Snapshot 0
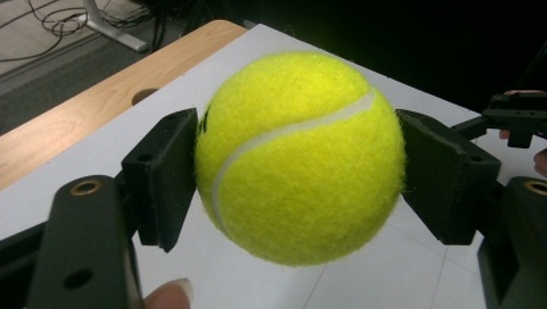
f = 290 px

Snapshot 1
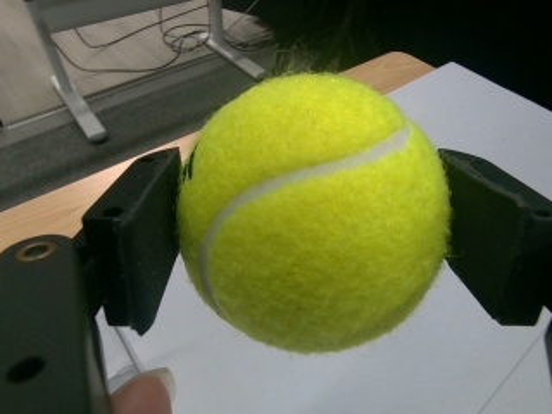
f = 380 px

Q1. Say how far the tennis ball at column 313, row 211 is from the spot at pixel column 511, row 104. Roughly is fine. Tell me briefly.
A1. It's about 56 centimeters.

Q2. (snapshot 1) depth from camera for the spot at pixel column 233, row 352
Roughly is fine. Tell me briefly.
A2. It's 27 centimeters away.

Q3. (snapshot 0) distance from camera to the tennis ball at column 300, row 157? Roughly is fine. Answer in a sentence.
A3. The tennis ball at column 300, row 157 sits about 8 centimeters away.

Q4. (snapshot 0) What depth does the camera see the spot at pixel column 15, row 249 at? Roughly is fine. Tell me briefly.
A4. That's 7 centimeters.

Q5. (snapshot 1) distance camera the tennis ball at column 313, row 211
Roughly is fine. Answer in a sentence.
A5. The tennis ball at column 313, row 211 sits about 8 centimeters away.

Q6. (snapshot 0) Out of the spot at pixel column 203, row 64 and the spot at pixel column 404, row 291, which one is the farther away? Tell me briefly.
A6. the spot at pixel column 203, row 64

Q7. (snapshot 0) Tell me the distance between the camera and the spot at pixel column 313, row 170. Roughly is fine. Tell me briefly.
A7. Approximately 8 centimeters.

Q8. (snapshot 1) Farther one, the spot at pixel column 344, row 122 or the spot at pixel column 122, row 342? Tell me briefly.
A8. I think the spot at pixel column 122, row 342.

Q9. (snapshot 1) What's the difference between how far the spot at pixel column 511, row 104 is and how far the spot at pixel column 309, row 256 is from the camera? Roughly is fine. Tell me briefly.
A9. I'd say 43 centimeters.

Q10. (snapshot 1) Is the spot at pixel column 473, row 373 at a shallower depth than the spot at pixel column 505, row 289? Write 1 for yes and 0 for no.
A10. 0

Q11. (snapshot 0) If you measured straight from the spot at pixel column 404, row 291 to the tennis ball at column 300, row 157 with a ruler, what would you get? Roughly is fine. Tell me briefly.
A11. 24 centimeters

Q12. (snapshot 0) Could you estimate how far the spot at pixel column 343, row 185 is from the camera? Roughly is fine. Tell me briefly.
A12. Approximately 8 centimeters.

